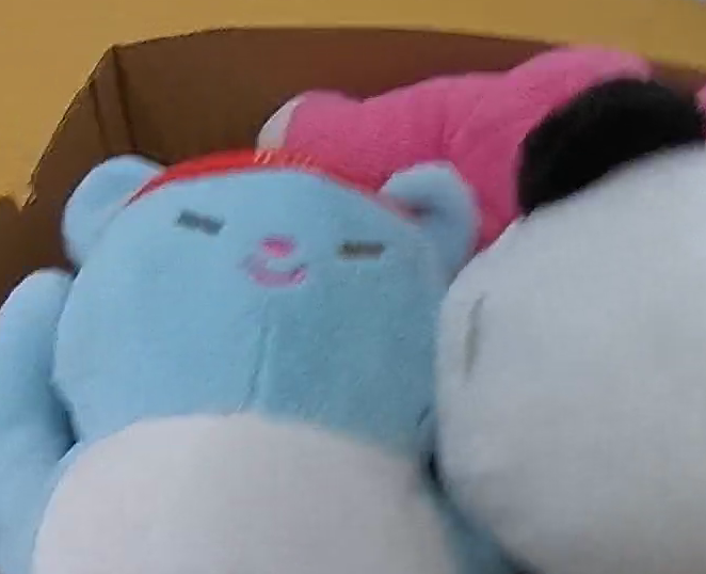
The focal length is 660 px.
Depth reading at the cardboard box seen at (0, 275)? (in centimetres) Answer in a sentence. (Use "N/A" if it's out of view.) The cardboard box seen at (0, 275) appears at a camera distance of 20.6 centimeters.
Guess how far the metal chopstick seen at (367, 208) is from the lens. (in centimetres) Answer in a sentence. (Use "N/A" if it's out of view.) N/A
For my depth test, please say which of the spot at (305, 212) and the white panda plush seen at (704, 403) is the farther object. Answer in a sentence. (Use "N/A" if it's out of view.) In this photo, of the spot at (305, 212) and the white panda plush seen at (704, 403), the more distant one is the spot at (305, 212).
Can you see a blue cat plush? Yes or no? yes
